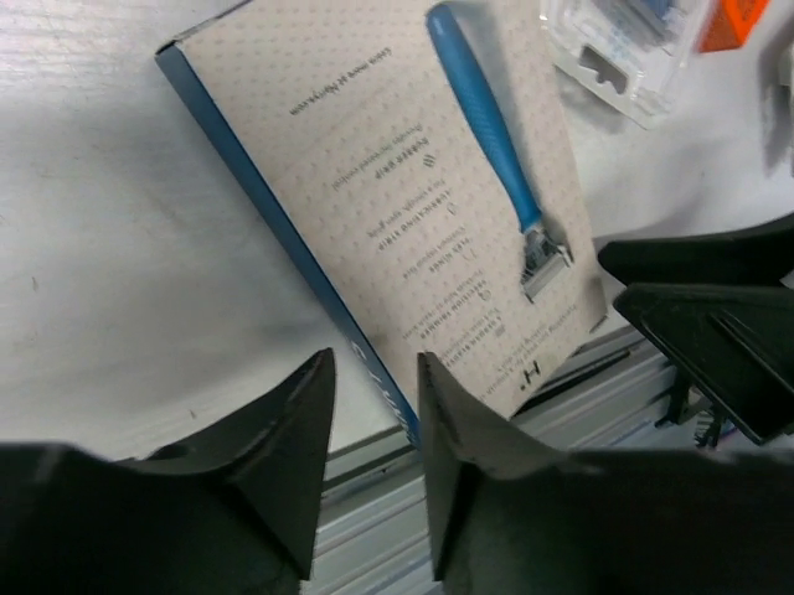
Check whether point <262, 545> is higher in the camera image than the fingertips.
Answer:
no
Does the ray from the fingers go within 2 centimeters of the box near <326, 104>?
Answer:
no
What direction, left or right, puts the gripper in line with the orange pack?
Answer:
right
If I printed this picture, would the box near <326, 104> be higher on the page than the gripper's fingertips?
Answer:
yes
